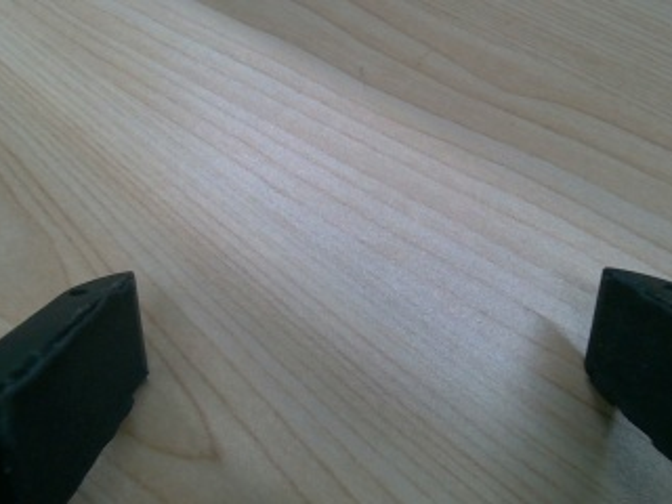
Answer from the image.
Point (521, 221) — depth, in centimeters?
The camera is 11.1 cm from point (521, 221).
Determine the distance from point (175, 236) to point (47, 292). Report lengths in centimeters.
They're about 3.0 cm apart.
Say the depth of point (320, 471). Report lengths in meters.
That's 0.085 m.
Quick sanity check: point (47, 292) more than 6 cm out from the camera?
Yes.
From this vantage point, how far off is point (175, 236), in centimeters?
10.7 cm or so.
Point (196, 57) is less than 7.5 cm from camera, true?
No.
